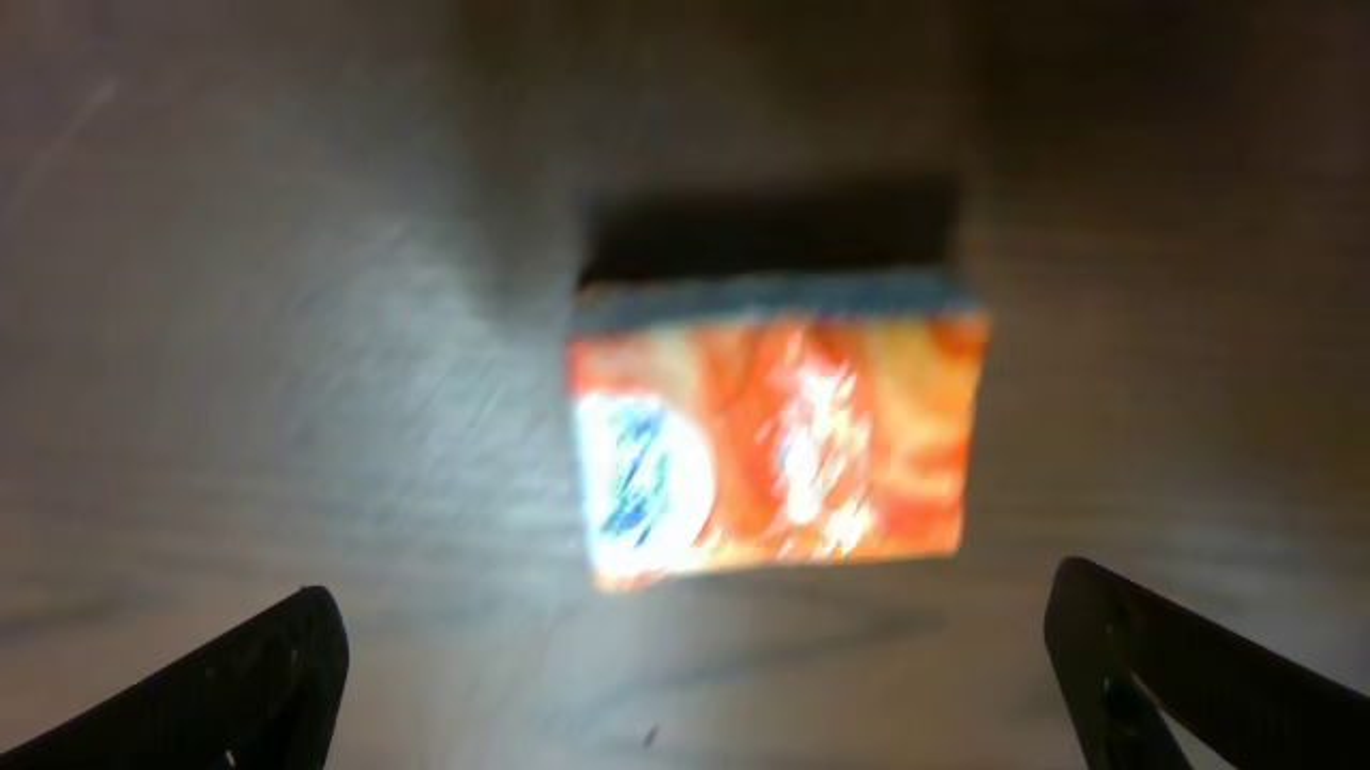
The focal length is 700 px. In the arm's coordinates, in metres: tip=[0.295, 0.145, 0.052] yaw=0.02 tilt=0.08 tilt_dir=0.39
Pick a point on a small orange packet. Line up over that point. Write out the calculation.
Small orange packet: pixel (773, 388)
Going straight down, the gripper lands at: (663, 495)
Error right in the image ≈ 0.019 m
Error up in the image ≈ 0.022 m
Image right, in the arm's axes = (cos(yaw), sin(yaw)) = (cos(0.02), sin(0.02)) = (1.000, 0.020)
Image up, in the arm's axes = (-sin(yaw), cos(yaw)) = (-0.020, 1.000)
Move = error right · image right + error up · image up = 0.019 · (1.000, 0.020) + 0.022 · (-0.020, 1.000) = (0.019, 0.022) m
Goal = tip + move = (0.295, 0.145) + (0.019, 0.022) = (0.314, 0.167) m
Length of the move = √(0.019² + 0.022²) = 0.029 m
Already lined up (within 0.02 m)? 0.029 ≥ 0.02, so no
